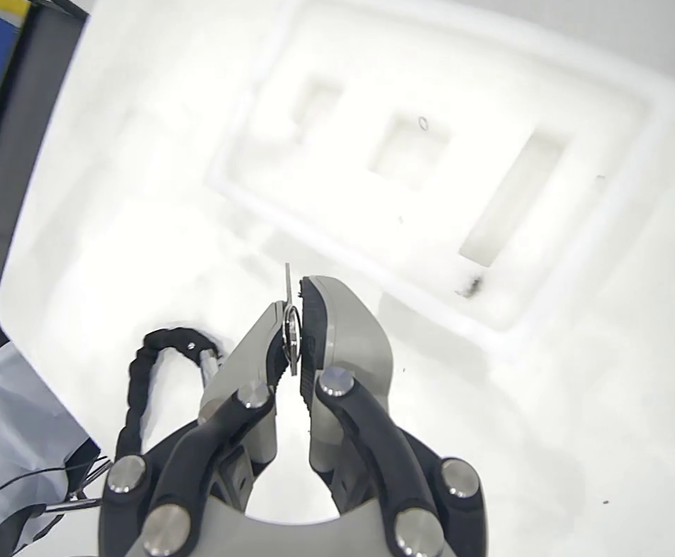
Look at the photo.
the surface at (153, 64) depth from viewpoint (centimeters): 39.0
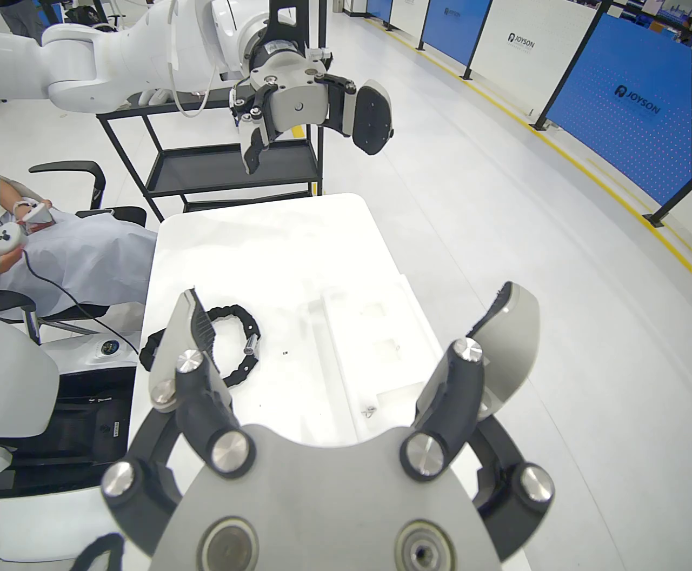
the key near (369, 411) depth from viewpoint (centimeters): 44.6
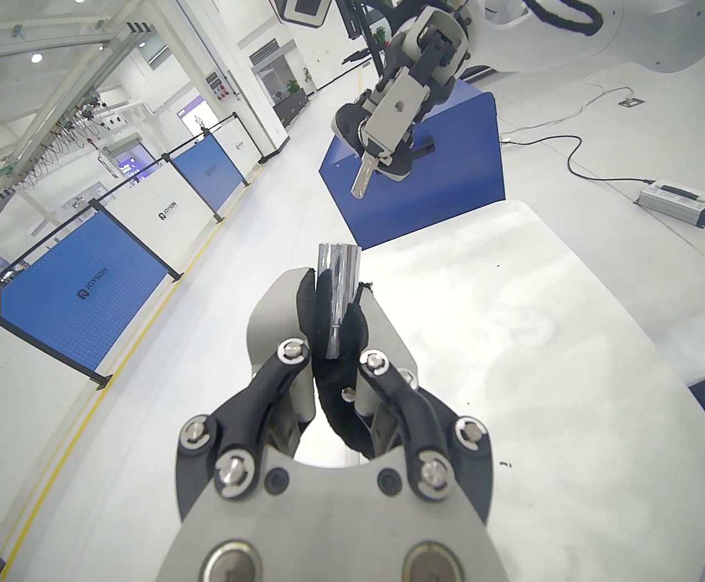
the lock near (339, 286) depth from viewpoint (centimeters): 11.8
